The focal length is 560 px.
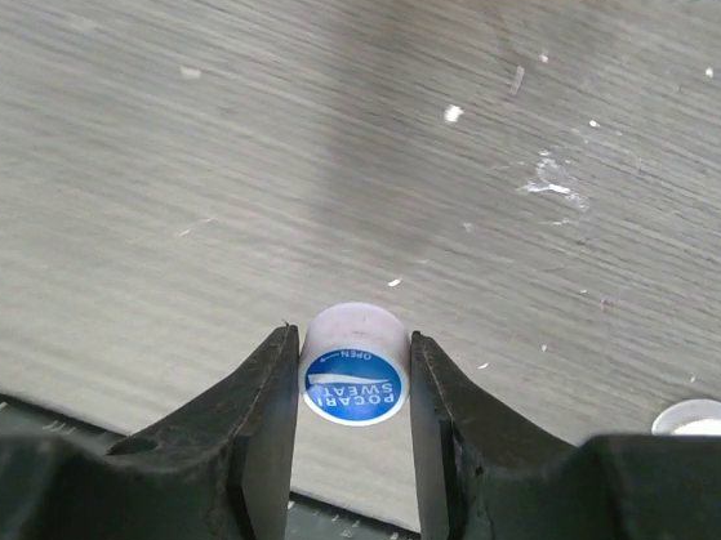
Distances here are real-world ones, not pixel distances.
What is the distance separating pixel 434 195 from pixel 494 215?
2.1 cm

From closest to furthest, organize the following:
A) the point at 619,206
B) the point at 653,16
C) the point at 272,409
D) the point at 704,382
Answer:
the point at 272,409 → the point at 653,16 → the point at 619,206 → the point at 704,382

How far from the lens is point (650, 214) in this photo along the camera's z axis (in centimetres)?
17.5

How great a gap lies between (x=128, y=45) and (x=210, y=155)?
0.130ft

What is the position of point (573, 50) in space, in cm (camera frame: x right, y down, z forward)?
(5.9, -6.1, 15.4)

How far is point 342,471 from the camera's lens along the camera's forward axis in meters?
0.253

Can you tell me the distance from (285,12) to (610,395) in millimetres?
177

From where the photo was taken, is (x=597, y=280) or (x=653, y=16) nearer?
(x=653, y=16)

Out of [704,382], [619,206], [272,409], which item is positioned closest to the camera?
[272,409]

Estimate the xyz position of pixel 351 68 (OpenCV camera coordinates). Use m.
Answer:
(-0.003, -0.059, 0.164)

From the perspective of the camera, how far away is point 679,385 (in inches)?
8.12

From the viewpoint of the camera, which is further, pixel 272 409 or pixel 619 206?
pixel 619 206

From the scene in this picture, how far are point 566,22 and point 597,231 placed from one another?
0.065m

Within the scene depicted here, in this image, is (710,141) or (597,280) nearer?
(710,141)

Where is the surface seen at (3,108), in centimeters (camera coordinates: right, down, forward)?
(-11.8, -5.3, 18.5)

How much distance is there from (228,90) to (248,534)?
131mm

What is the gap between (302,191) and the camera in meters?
0.186

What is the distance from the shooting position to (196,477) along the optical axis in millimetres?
62

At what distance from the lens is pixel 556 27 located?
152mm

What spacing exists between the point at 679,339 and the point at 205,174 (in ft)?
0.574

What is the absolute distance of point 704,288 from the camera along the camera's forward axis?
0.607 ft

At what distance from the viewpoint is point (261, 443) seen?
0.316ft

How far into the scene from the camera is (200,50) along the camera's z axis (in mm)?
167
